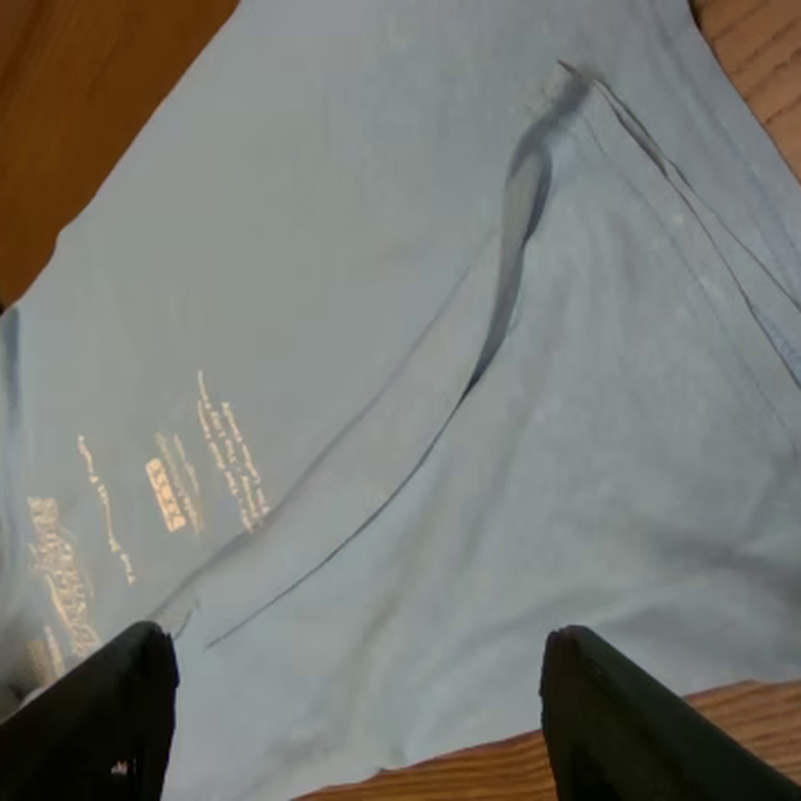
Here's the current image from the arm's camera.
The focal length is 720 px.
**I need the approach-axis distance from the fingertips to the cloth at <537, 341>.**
17 centimetres.

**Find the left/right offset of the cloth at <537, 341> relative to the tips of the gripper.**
6 centimetres to the right.

